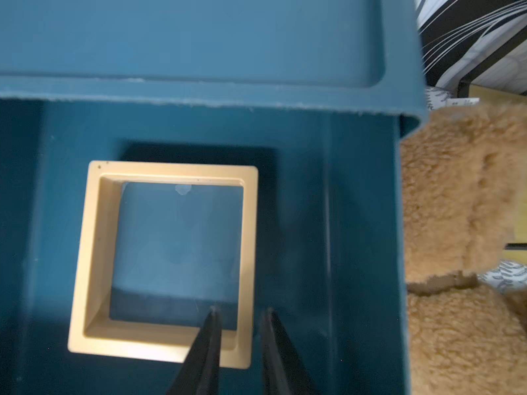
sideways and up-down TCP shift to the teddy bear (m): 0.167 to the right, 0.060 down
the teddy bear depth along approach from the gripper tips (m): 0.034
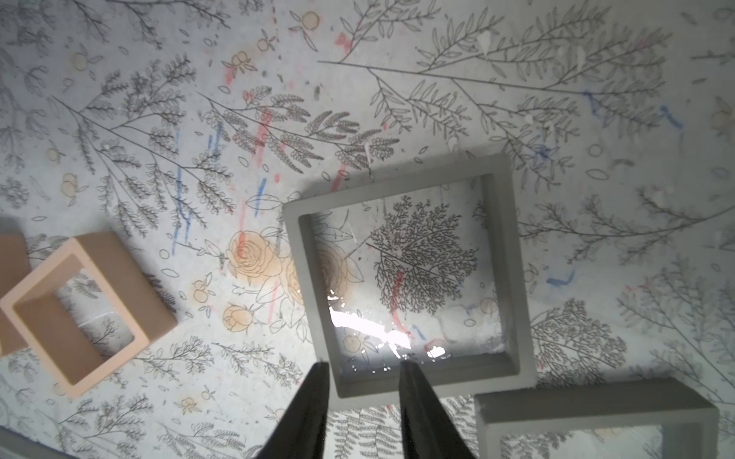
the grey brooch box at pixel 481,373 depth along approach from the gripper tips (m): 0.028
